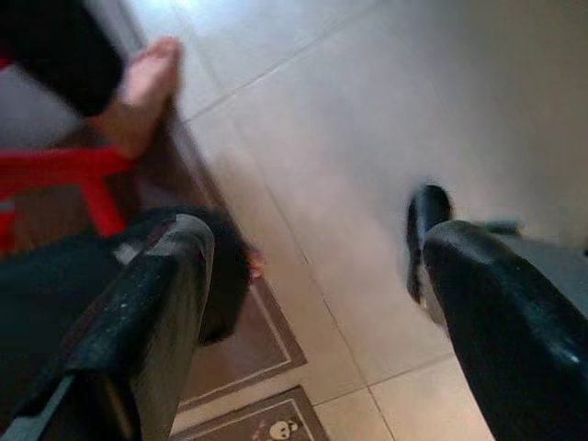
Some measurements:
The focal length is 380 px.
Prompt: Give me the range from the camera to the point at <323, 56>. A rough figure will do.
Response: 0.59 m

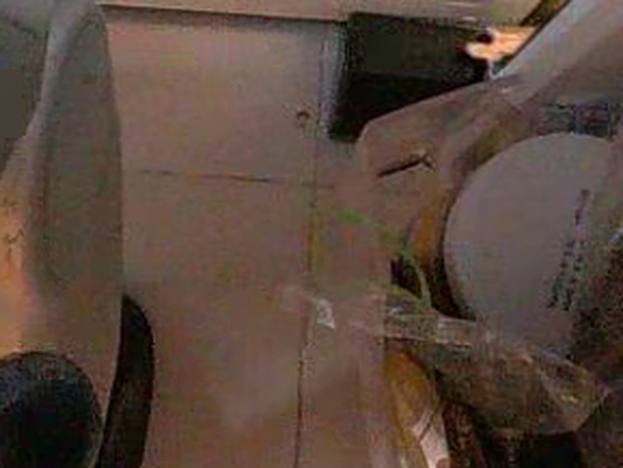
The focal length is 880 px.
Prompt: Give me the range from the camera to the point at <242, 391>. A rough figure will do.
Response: 0.54 m

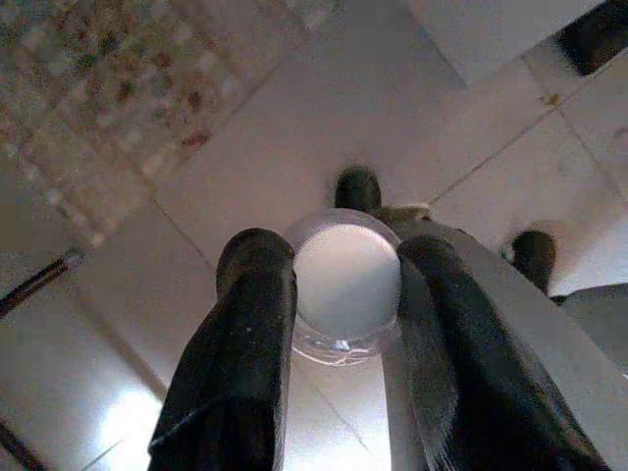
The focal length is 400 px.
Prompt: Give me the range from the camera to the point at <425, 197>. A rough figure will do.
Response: 0.61 m

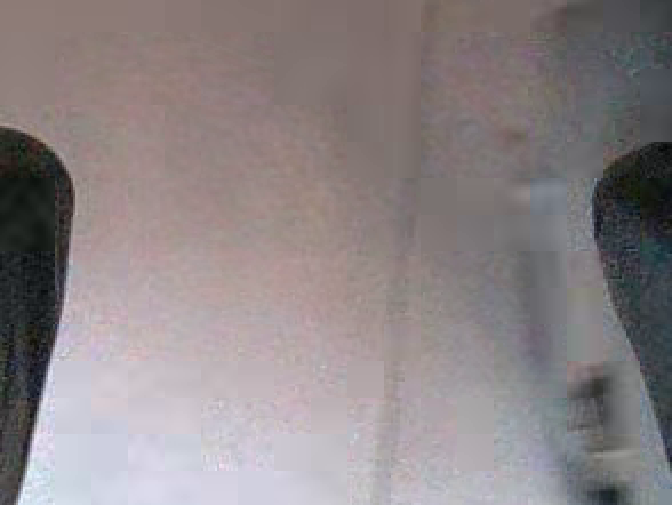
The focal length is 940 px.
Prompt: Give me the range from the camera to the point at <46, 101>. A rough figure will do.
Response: 0.54 m

